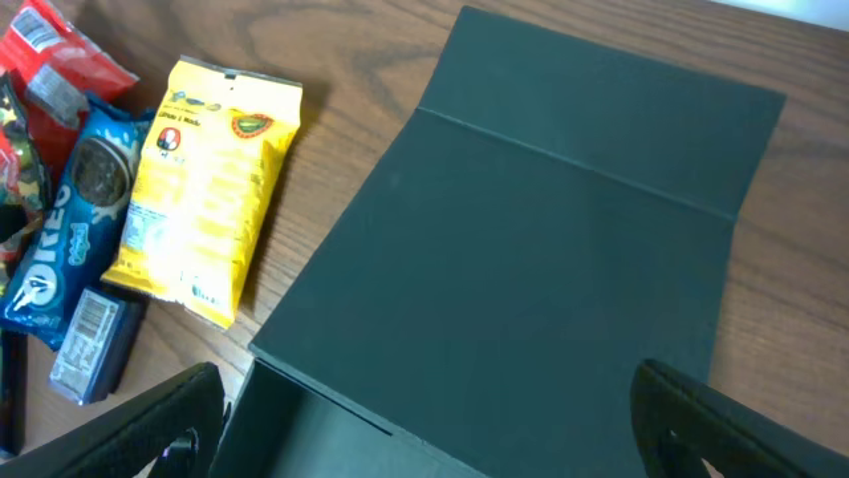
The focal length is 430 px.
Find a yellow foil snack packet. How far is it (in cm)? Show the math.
Pixel: (228, 114)
Endpoints: (166, 299), (242, 71)
Span in pixels = sqrt((242 - 166)^2 + (299 - 71)^2) = 240 px
Actual span ≈ 16.8 cm
Distance from the camera = focal length * actual span / span in pixels = 430 * 16.8 / 240 = 30.1 cm
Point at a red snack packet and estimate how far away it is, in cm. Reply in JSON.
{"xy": [60, 67], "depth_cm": 31.5}
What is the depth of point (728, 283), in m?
0.239
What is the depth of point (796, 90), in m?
0.242
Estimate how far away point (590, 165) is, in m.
0.257
